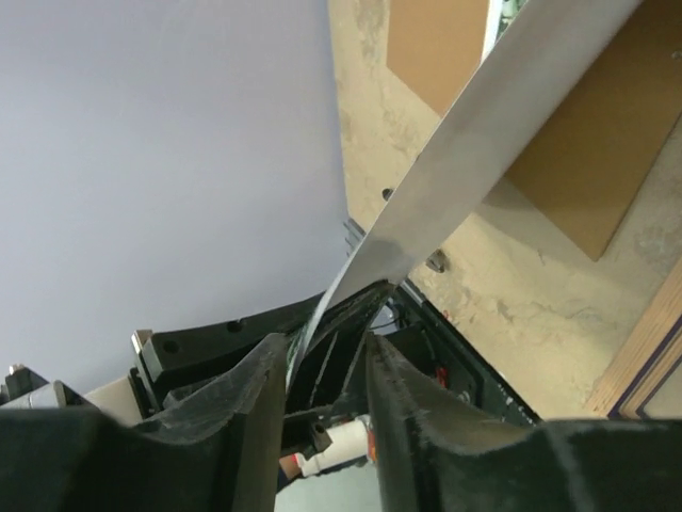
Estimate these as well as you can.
The distance from the camera to pixel (161, 61) is 59.1 centimeters.
Measured from the camera, the farther of pixel (597, 200) and pixel (71, 61) is pixel (71, 61).
As the crow flies, pixel (341, 486) to pixel (569, 314) is 280.1 centimeters.
As for pixel (556, 186) and pixel (341, 486), the farther away is pixel (341, 486).
The depth at pixel (569, 314) is 31.4 centimeters.
The direct distance between pixel (161, 61) and pixel (597, 200) works out to 54.4 centimeters.
